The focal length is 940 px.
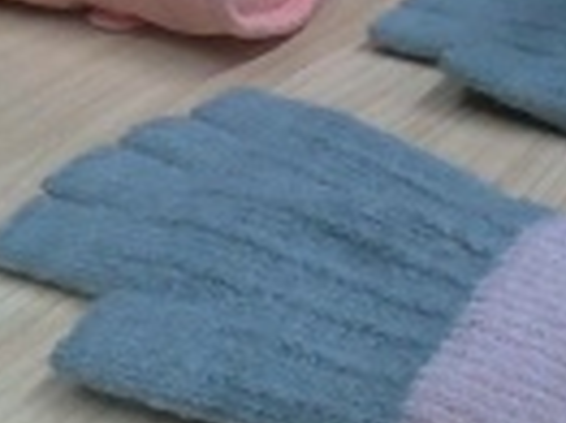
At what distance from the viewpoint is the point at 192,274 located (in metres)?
0.189

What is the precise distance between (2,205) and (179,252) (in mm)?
57

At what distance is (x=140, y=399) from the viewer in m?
0.165

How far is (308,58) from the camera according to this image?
29.9 cm

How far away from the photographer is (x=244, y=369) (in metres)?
0.164

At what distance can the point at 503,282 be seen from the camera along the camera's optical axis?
0.177 metres

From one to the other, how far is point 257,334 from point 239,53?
0.148 m

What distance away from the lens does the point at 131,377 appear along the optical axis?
0.165 m

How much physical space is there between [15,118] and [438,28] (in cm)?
13.5

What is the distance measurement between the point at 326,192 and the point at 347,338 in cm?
5.0

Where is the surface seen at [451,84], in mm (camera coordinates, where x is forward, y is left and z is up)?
(289, -51, 38)

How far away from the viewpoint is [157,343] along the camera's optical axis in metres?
0.170

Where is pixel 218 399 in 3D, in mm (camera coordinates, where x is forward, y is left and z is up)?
(161, 11, -33)

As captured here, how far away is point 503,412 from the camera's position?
151 mm

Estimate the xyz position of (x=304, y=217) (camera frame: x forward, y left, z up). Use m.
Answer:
(0.203, -0.005, -0.002)

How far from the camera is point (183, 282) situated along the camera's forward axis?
0.614ft

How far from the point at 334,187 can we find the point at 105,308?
2.42 inches

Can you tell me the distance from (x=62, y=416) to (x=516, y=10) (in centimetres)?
21.2

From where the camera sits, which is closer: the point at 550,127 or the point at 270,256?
the point at 270,256
